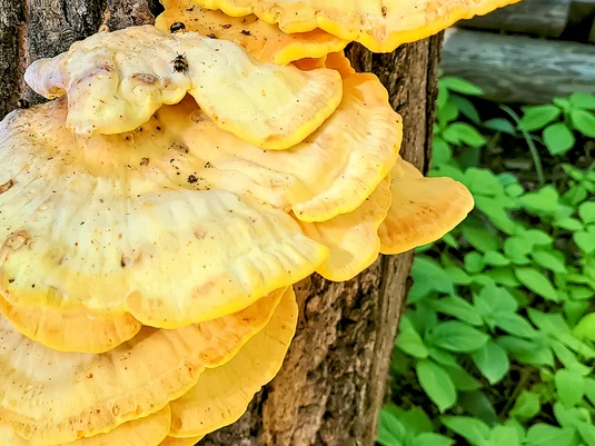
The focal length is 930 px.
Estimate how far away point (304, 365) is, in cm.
74.4
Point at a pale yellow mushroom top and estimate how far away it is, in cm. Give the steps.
Location: (181, 69)
Opposite edges: (28, 69), (337, 102)
Span in pixels = sqrt((337 - 28)^2 + (102 - 69)^2) = 311 px
True span ≈ 16.9 cm
Distance from the camera = focal length * true span / span in pixels = 930 * 16.9 / 311 = 50.5 cm
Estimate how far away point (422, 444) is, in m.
1.012
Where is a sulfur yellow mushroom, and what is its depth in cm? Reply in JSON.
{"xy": [155, 211], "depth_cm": 49.1}
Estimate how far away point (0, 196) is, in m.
0.501
